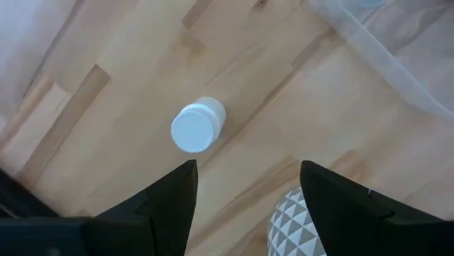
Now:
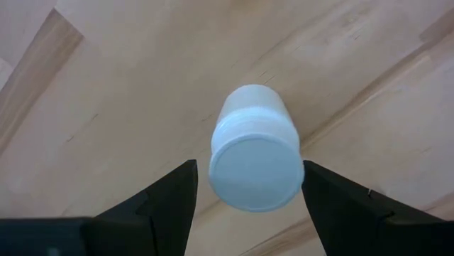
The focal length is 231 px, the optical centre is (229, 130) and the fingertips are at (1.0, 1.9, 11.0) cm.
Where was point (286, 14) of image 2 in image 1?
[219, 56]
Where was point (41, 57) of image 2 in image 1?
[86, 90]
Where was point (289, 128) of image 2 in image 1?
[216, 116]
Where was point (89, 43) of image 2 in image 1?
[114, 80]
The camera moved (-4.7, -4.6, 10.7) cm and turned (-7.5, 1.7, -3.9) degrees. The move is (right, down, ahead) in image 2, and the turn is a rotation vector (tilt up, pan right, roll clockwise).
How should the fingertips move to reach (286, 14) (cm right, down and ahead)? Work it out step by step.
Match in image 1: (219, 56)
Lens distortion: small
Corrected for the turn = (219, 56) rotated by (7.5, -1.7, 3.9) degrees = (218, 20)
Shift in x = 218 − 286 = -68 px
Pixels from centre = 218 − 229 = -11 px
Depth = (focal length × move right − pixels from centre × move ahead) ÷ shift = (231 × (-4.7) − (-11) × 10.7) ÷ (-68) = (-1085.7 − (-117.7)) ÷ (-68) = -968 ÷ (-68) = 14.2 cm
Right of the camera = (x − centre x) × depth ÷ focal length = (286 − 229) × 14.2 ÷ 231 = 3.5 cm
Down from the camera = (y − centre y) × depth ÷ focal length = (14 − 130) × 14.2 ÷ 231 = -7.1 cm
From the fingertips = (right, down, depth) − fingertips = (3.5, -7.1, 14.2) − (1.0, 1.9, 11.0) = (2.5, -9.0, 3.2) cm
Would closing now pinch that exact spot? no
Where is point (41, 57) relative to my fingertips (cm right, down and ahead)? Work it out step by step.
Match in image 1: (86, 90)
Lens distortion: small
Corrected for the turn = (86, 90) rotated by (7.5, -1.7, 3.9) degrees = (75, 46)
Shift in x = 75 − 41 = 34 px
Pixels from centre = 75 − 229 = -154 px
Depth = (focal length × move right − pixels from centre × move ahead) ÷ shift = (231 × (-4.7) − (-154) × 10.7) ÷ 34 = (-1085.7 − (-1647.8)) ÷ 34 = 562.1 ÷ 34 = 16.5 cm
Right of the camera ≈ -13.6 cm
Down from the camera ≈ -5.3 cm
From the fingertips = (right, down, depth) − fingertips = (-13.6, -5.3, 16.5) − (1.0, 1.9, 11.0) = (-14.6, -7.2, 5.5) cm
Would closing now pinch that exact spot? no
